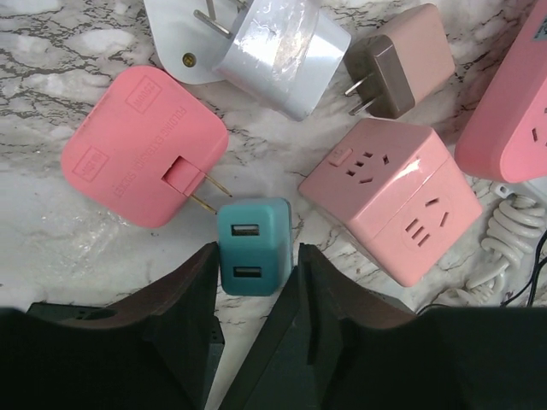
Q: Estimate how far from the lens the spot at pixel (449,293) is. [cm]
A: 27.0 centimetres.
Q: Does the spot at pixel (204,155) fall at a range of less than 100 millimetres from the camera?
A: no
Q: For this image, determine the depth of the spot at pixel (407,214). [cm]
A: Its depth is about 15.5 centimetres.
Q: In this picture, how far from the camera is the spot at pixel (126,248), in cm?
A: Estimated at 17.8 centimetres.
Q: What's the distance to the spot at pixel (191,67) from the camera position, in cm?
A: About 14.5 centimetres from the camera.
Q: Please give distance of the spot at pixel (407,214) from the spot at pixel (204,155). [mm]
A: I'd say 100 millimetres.
